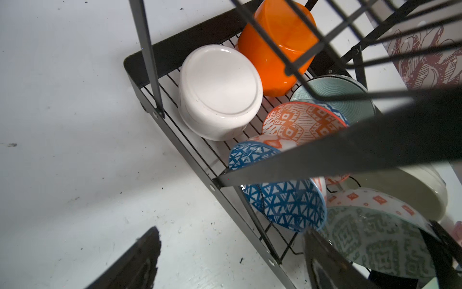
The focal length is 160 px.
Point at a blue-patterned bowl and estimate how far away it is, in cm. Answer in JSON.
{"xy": [287, 205], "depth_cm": 21.0}
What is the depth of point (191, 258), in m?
0.20
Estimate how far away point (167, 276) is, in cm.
18.9
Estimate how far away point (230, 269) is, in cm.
21.0
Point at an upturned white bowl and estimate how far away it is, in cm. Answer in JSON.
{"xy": [219, 89], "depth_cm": 18.3}
